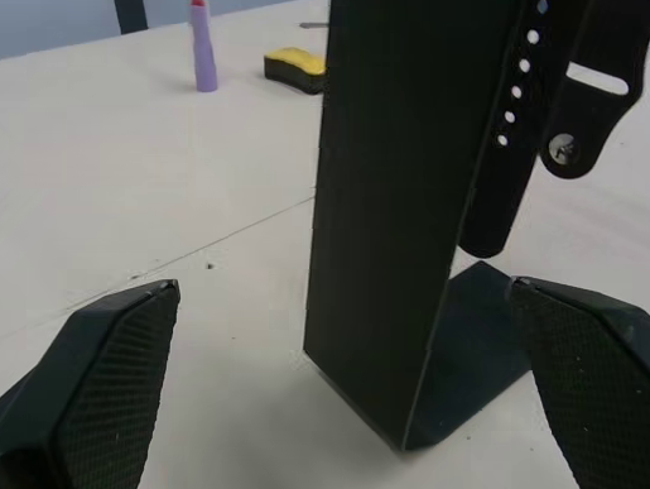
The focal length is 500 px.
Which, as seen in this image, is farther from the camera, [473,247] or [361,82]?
[473,247]

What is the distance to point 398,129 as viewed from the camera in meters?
0.12

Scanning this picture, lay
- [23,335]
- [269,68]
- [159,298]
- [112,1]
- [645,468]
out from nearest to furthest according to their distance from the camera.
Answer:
[645,468]
[159,298]
[23,335]
[269,68]
[112,1]

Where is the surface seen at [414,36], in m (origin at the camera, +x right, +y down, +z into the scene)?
(0.019, -0.043, 0.105)

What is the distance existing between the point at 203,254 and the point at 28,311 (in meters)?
0.08

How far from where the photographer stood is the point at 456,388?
188mm

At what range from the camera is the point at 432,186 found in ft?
0.37

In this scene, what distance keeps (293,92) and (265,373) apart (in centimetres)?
28.4

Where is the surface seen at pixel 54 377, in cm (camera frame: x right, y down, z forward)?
(-3.4, 1.7, 6.2)

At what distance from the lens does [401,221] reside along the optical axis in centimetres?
12.5

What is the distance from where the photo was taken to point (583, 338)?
78 millimetres

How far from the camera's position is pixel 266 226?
27.0 cm

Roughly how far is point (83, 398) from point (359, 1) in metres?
0.10

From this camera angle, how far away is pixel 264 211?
11.09 inches

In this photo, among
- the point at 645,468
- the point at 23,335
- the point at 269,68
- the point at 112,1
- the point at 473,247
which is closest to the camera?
the point at 645,468

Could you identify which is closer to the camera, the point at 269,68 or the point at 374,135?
the point at 374,135

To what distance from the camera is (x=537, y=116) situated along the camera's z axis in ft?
0.41

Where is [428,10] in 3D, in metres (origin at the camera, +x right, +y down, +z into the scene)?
(0.021, -0.047, 0.100)

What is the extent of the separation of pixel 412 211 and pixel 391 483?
97mm

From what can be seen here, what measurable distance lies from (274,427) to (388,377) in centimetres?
5.1

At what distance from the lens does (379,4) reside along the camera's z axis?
0.356 feet

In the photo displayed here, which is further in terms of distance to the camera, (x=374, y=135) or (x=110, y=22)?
(x=110, y=22)

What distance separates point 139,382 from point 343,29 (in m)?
0.09
